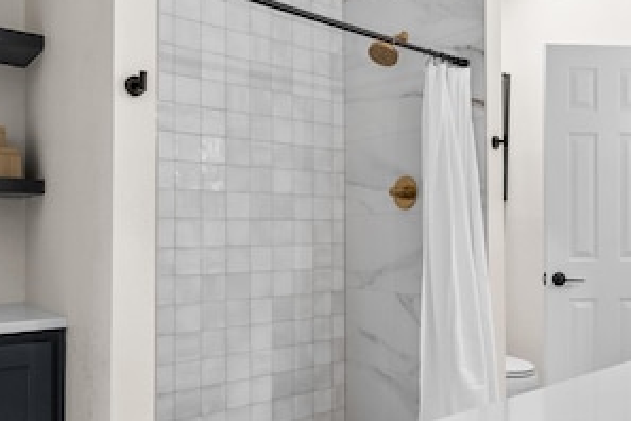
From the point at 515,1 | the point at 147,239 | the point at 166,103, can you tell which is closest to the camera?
the point at 147,239

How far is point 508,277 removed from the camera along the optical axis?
363 cm

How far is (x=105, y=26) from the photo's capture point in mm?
1651

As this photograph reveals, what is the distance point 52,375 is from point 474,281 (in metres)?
1.50

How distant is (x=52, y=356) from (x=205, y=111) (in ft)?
4.26

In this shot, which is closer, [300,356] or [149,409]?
[149,409]

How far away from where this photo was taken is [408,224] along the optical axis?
282 cm

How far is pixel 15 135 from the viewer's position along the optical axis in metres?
2.41

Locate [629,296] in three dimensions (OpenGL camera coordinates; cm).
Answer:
(155, -43, -301)

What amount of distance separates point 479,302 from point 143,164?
4.56ft

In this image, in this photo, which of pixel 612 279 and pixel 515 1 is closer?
pixel 612 279

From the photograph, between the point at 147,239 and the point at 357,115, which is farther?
the point at 357,115

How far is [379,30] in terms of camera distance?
3.03 m

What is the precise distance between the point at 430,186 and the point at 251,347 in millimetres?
1132

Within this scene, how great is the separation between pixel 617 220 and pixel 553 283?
0.44 m

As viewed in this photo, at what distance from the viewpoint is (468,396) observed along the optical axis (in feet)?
7.78

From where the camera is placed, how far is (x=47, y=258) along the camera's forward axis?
6.90 ft

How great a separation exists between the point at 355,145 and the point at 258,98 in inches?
20.8

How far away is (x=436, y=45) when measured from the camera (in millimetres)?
2712

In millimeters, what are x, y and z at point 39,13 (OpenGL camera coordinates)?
(-936, 665, -2240)

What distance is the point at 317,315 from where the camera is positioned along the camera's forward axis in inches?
122

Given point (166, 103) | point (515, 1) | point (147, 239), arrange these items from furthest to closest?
point (515, 1) > point (166, 103) > point (147, 239)

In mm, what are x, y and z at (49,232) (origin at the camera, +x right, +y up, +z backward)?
(-849, -76, -2079)
